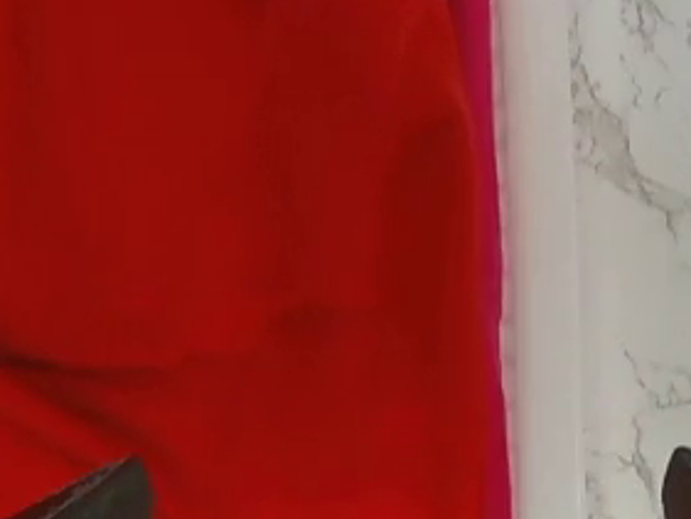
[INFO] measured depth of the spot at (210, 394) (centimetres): 25.2
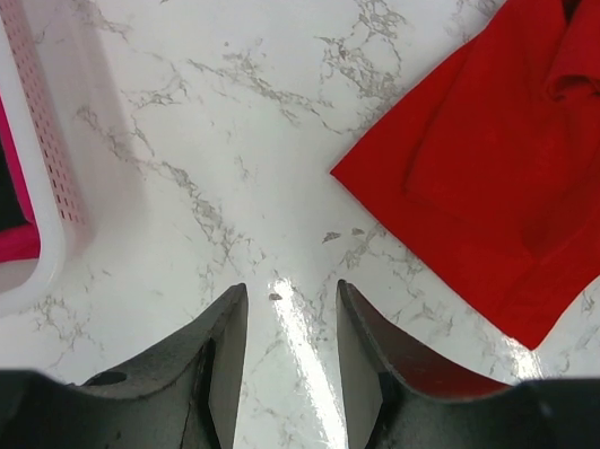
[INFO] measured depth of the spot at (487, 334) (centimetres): 32.3
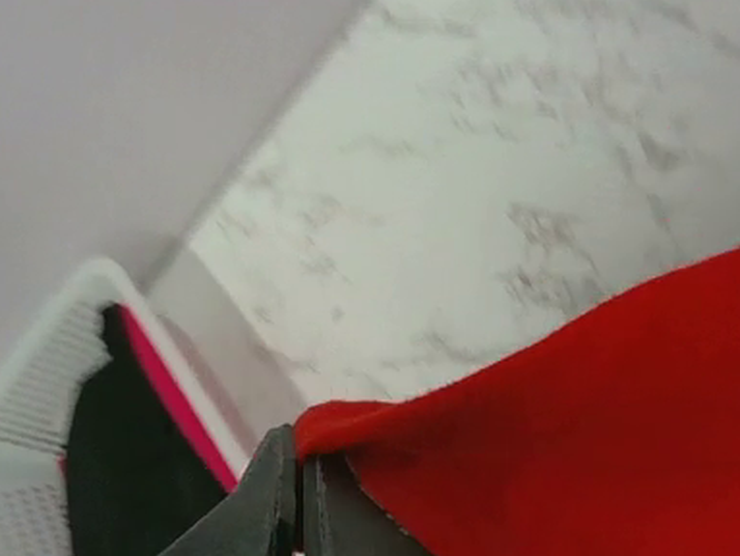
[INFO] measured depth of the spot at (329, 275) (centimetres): 59.3
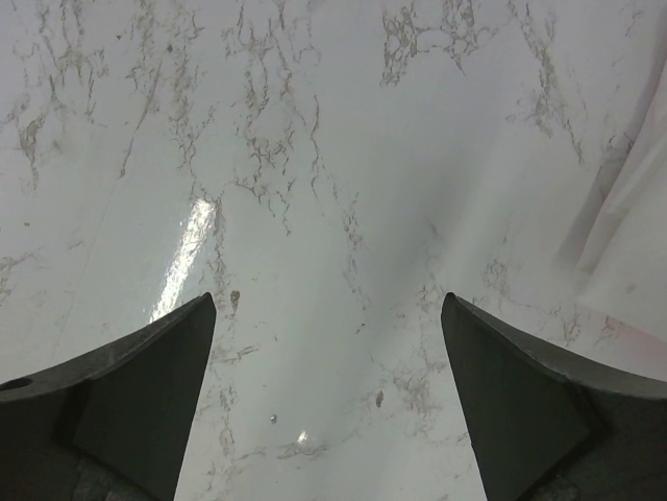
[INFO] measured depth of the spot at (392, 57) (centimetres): 27.6
